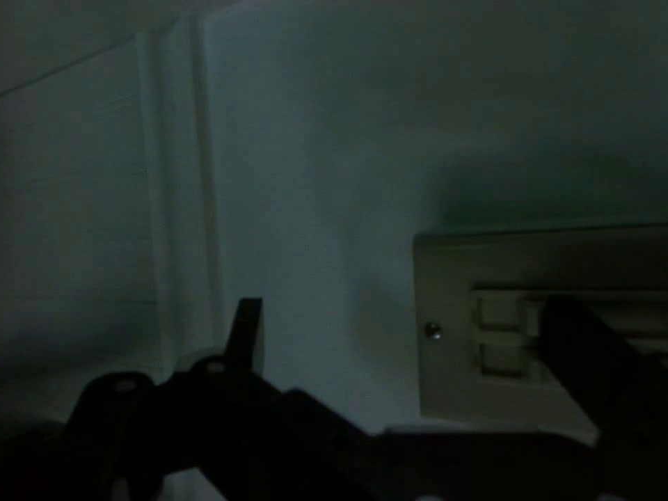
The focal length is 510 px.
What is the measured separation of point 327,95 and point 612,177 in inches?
5.01

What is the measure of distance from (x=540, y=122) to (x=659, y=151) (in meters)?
0.041

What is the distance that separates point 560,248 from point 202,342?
21.1 cm

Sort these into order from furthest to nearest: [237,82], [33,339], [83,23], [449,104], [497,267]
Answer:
1. [33,339]
2. [83,23]
3. [237,82]
4. [449,104]
5. [497,267]

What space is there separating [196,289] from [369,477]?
9.54 inches

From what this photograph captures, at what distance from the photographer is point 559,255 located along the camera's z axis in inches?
6.58

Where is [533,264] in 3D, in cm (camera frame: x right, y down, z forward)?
(6.5, 0.4, 17.1)

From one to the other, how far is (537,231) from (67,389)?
35.5 cm

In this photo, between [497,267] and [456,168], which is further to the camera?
[456,168]

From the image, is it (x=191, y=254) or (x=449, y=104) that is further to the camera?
(x=191, y=254)

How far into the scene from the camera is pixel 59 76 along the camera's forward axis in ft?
1.113

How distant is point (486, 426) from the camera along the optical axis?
184mm

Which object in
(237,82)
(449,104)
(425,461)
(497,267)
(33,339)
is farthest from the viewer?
(33,339)

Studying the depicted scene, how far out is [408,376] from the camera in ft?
0.786

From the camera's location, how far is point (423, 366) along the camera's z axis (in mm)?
195

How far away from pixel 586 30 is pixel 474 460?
0.171 metres

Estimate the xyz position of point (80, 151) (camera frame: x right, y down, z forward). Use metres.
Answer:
(-0.171, -0.067, 0.337)

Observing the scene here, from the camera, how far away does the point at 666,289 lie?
154 mm

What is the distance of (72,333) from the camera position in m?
0.362

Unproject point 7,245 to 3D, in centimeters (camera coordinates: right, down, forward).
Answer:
(-25.7, -0.4, 39.0)

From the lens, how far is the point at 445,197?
0.736ft

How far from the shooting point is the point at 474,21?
0.212 meters

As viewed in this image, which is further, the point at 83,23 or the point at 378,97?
the point at 83,23
